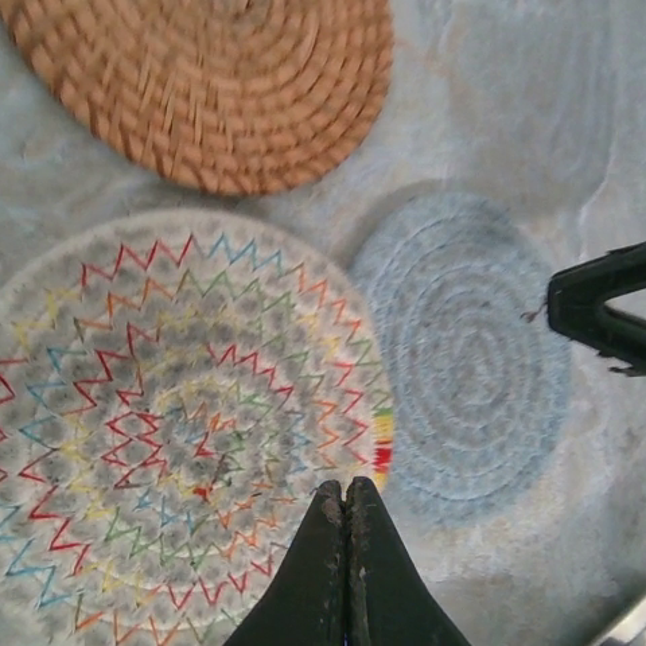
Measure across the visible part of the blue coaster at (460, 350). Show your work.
True size ~ 10.8 cm
Opposite edges: (435, 191), (500, 506)
Size in pixels = sqrt((500 - 435)**2 + (506 - 191)**2) = 322 px
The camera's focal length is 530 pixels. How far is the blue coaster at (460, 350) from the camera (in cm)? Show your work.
Depth = focal length * true size / size in pixels = 530 * 10.8 / 322 = 17.8 cm
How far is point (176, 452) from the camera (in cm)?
12.3
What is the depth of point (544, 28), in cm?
20.5
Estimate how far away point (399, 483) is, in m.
0.158
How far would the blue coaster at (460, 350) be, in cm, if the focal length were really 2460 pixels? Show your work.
Depth = focal length * true size / size in pixels = 2460 * 10.8 / 322 = 82.5 cm
